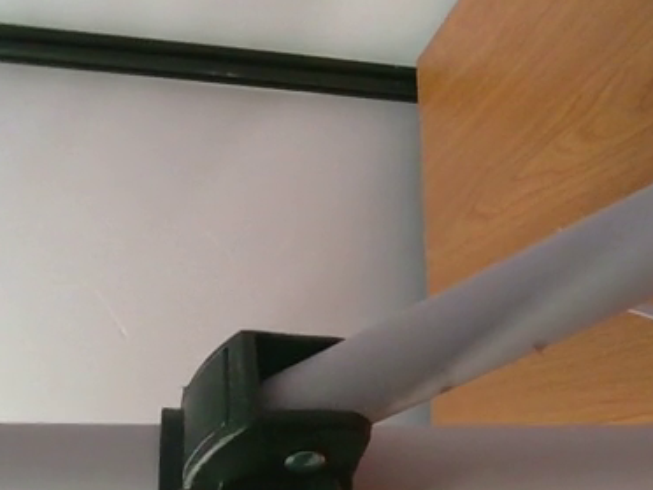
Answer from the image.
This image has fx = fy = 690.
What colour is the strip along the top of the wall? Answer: It looks black or very dark green.
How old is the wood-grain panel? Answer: I can't tell its age from the photo.
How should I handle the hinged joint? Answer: Keep fingers clear of the gap where the tube pivots, and move it slowly so nothing gets pinched.
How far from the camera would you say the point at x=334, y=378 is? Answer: around 9.8 centimeters
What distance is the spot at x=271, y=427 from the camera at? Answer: around 9.2 centimeters
